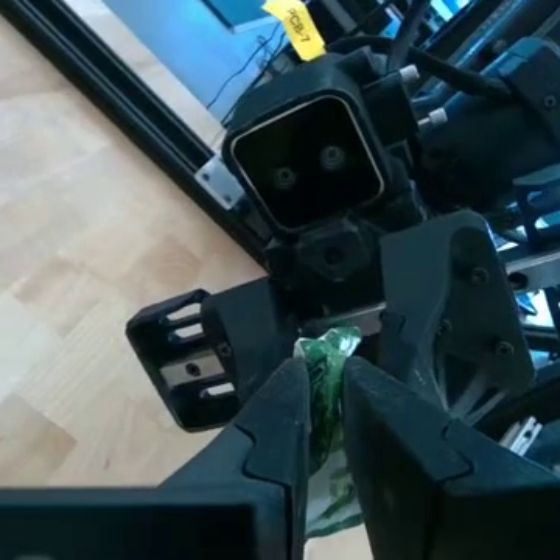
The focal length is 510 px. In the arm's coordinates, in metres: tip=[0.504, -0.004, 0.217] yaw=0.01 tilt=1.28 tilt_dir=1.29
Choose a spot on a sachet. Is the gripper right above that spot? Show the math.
Sachet: at (324, 361)
Going straight down, the gripper lands: left of the image
Gap right in the image: about -0.001 m
Gap up in the image: about 0.001 m
Image right, in the arm's axes = (cos(yaw), sin(yaw)) = (cos(0.01), sin(0.01)) = (1.000, 0.010)
Image up, in the arm's axes = (-sin(yaw), cos(yaw)) = (-0.010, 1.000)
Move = gap right * image right + gap up * image up = -0.001 * (1.000, 0.010) + 0.001 * (-0.010, 1.000) = (-0.001, 0.001) m
New position = tip + move = (0.504, -0.004) + (-0.001, 0.001) = (0.503, -0.003) m
Distance to move = sqrt((-0.001)^2 + 0.001^2) = 0.001 m
Lined up (within 0.02 m)? 0.001 < 0.02, so yes
